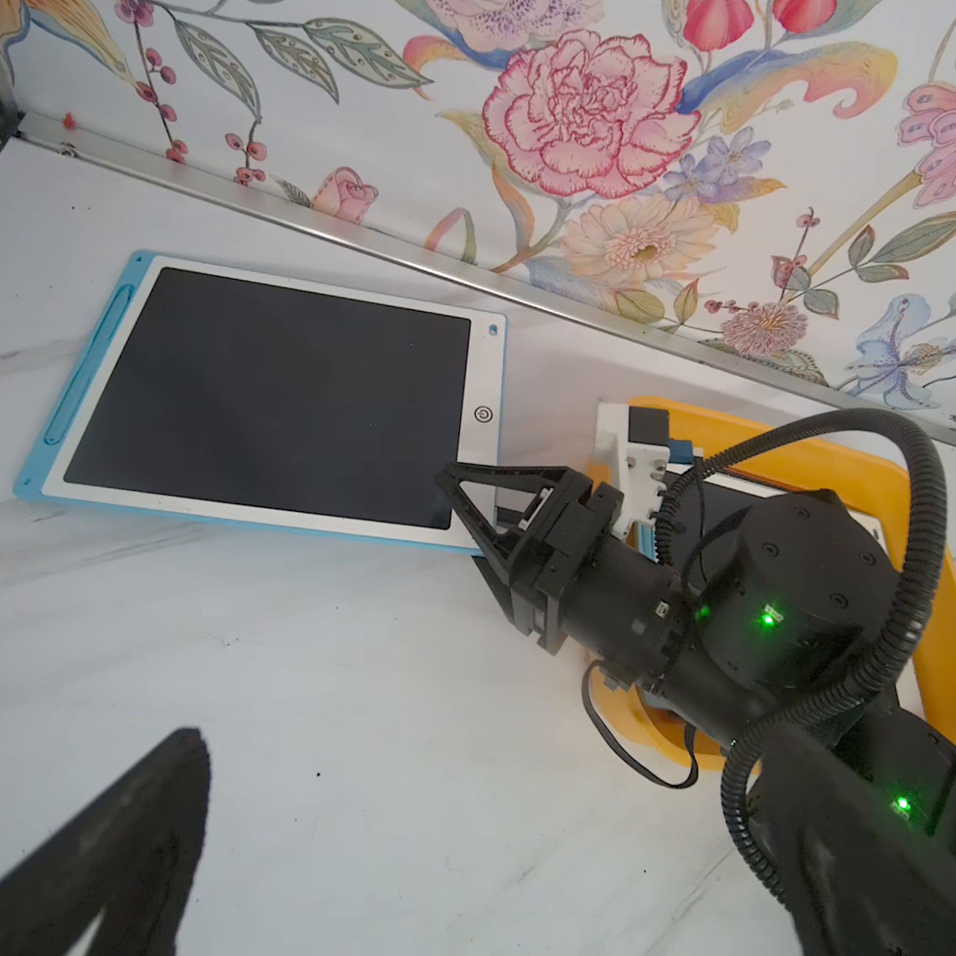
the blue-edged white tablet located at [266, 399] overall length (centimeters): 29.8
